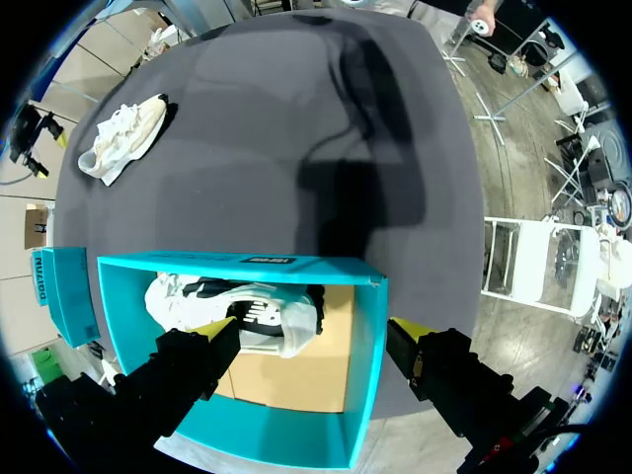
Q1. Point (243,260) and point (311,72): which is further from the camera?
A1. Point (311,72).

Q2. Camera-to-point (334,65) range in centimeters? Round it.
A2. 29 centimetres.

Q3. What depth does the camera see point (334,322) at in centimeters? Round it.
A3. 29 centimetres.

Q4. Tell me the distance between the camera and point (179,89). (in centimeters) Round it.
A4. 31 centimetres.

Q5. Estimate how far from the lens point (249,125) is. (in centimeters) Round it.
A5. 30 centimetres.

Q6. distance camera point (255,409)
(in centimeters) Round it.
A6. 29 centimetres.

